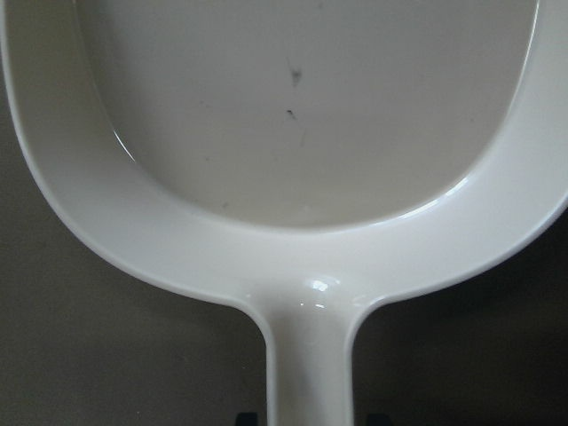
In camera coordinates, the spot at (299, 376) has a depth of 14.2 cm.
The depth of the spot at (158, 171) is 18.8 cm.
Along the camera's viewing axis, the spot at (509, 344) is 20.3 cm out.
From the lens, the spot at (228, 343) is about 20.8 cm away.
